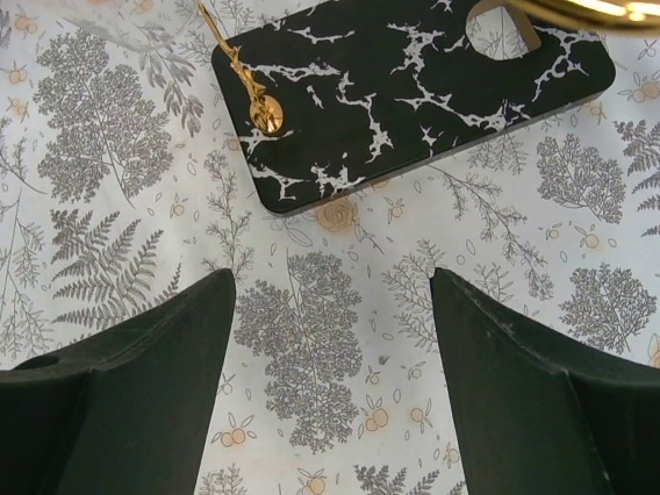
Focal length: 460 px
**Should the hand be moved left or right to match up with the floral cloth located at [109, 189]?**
Left, no doubt.

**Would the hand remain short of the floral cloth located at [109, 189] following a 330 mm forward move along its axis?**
no

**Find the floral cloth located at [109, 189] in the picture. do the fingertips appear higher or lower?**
In the picture, the fingertips appear lower than the floral cloth located at [109, 189].

